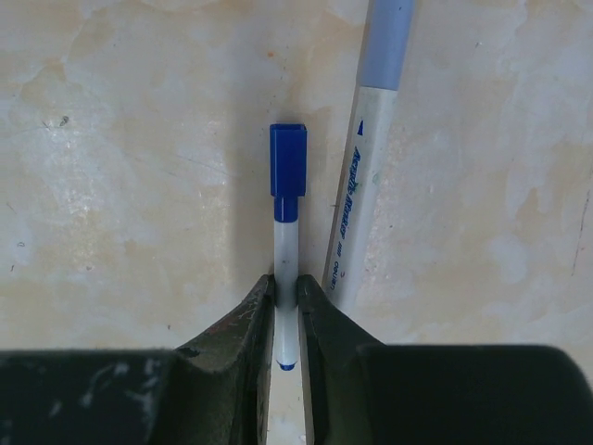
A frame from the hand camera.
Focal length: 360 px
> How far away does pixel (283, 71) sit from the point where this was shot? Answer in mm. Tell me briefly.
The camera sees pixel (283, 71) at a depth of 120 millimetres.
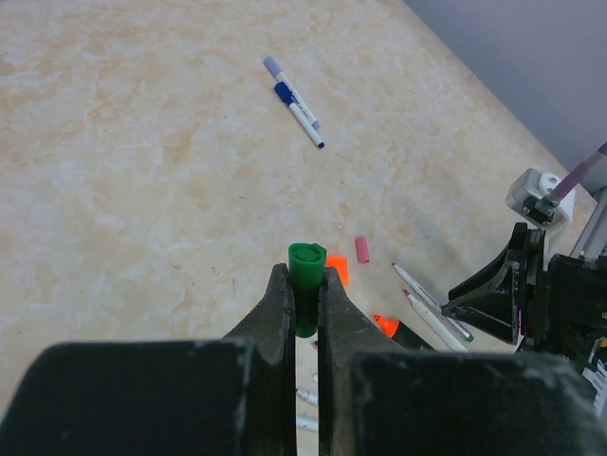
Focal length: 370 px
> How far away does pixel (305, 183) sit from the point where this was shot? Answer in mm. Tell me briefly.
The camera sees pixel (305, 183) at a depth of 455 millimetres.
